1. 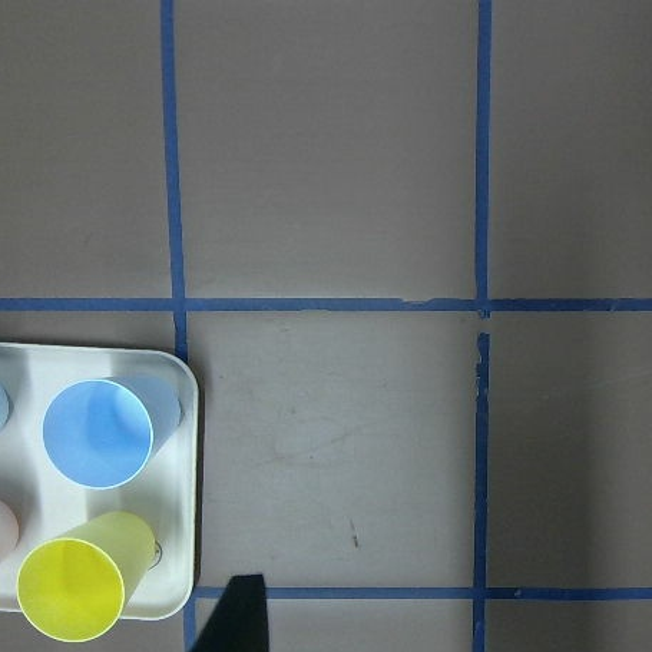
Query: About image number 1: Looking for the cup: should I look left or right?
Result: left
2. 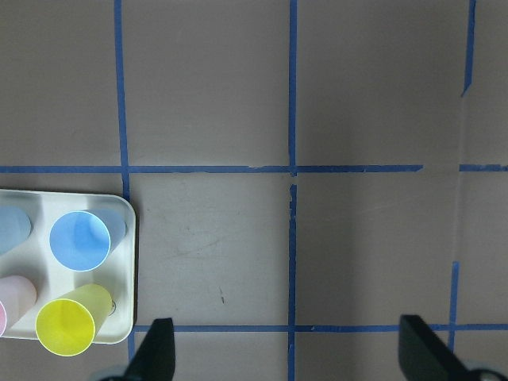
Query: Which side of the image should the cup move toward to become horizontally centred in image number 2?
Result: right
